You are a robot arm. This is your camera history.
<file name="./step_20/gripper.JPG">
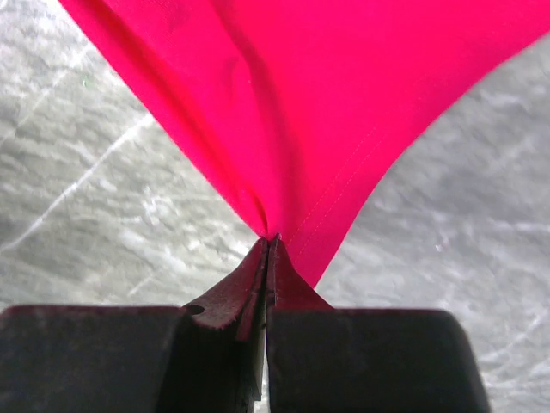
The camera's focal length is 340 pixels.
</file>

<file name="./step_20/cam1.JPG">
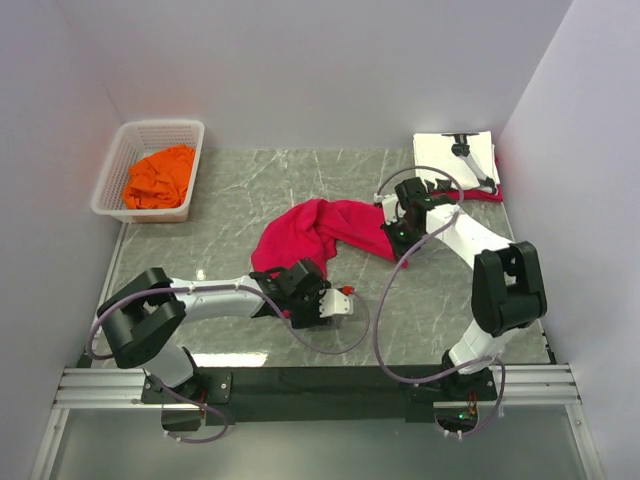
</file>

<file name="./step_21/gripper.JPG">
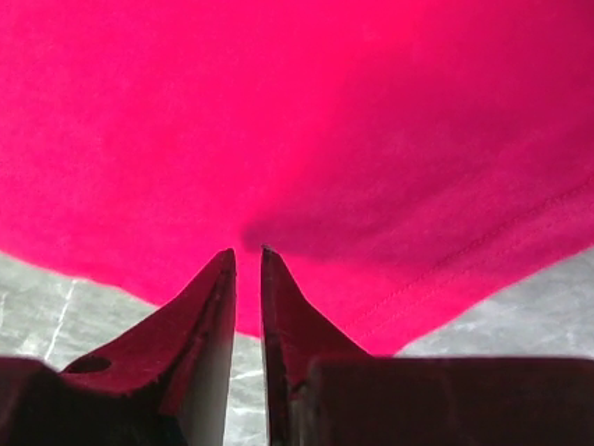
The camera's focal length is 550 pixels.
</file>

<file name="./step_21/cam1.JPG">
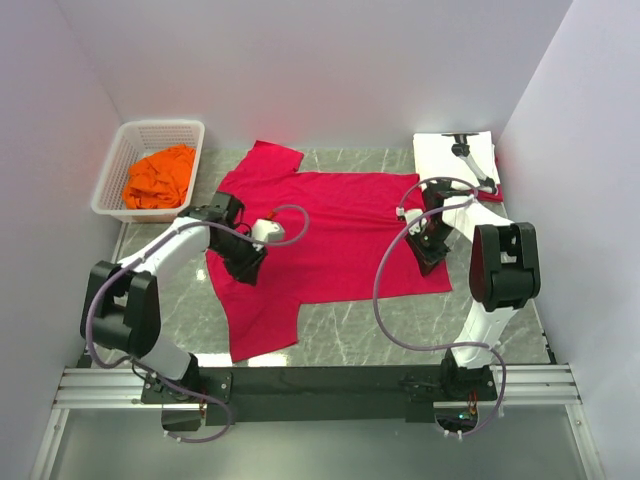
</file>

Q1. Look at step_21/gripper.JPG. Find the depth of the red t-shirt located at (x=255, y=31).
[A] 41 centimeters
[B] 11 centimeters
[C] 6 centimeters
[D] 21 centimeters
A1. B

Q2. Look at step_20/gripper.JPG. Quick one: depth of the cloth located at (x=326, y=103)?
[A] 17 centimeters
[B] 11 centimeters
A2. A

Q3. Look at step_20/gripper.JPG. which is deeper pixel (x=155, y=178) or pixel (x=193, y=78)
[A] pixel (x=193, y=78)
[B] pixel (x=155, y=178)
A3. B

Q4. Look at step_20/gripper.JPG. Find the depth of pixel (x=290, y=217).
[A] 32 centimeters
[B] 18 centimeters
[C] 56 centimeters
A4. B

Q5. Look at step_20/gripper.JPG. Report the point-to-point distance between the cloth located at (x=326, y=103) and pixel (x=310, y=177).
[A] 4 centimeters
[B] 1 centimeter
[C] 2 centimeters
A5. A

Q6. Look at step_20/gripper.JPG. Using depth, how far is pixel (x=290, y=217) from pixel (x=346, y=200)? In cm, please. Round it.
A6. 3 centimeters

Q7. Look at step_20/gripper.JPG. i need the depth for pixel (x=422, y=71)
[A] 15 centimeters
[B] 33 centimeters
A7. A

